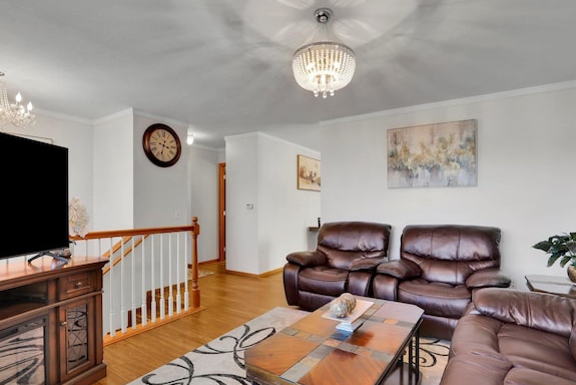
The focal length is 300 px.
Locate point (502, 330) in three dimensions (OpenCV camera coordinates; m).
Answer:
(1.31, 0.84, 1.81)

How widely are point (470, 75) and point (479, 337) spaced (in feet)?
7.99

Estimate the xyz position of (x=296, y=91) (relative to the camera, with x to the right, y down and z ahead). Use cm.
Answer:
(9, -111, 335)

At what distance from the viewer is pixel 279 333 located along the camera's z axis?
1742mm

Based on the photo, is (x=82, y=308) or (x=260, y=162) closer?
(x=82, y=308)

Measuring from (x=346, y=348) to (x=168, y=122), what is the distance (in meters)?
3.96

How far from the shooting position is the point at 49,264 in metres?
2.01

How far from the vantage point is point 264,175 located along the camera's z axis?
17.3ft

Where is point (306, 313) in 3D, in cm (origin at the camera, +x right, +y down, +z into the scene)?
(20, 136, 335)

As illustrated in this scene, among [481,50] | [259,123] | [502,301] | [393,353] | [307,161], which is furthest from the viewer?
[307,161]

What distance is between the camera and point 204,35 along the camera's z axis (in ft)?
7.34

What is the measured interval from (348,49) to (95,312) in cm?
253

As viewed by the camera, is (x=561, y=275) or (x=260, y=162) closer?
(x=561, y=275)

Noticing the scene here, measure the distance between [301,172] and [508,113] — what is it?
3687 millimetres

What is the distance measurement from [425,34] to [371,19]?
479 mm

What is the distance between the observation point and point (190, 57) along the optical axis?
2.57 meters

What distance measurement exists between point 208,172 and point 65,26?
4.33m

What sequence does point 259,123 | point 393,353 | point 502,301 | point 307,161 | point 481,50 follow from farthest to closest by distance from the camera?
point 307,161, point 259,123, point 481,50, point 502,301, point 393,353

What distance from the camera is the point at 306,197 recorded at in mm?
6515

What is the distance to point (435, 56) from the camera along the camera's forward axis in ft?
8.41

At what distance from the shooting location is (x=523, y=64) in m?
2.72

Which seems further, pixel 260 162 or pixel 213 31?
pixel 260 162

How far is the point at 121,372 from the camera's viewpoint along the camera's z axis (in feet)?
7.21
